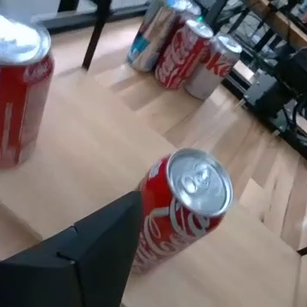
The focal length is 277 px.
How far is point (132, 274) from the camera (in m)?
0.257
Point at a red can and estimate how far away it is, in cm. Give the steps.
Position in the image: (185, 205)
Edges: (147, 172), (193, 243)
Apparent span = √((193 - 147)² + (243 - 172)²) = 85 px
Real span ≈ 6.0 cm
Depth = focal length × real span / apparent span = 277 × 6.0 / 85 = 19.6 cm
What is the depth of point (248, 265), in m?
0.335
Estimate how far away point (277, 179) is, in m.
0.557
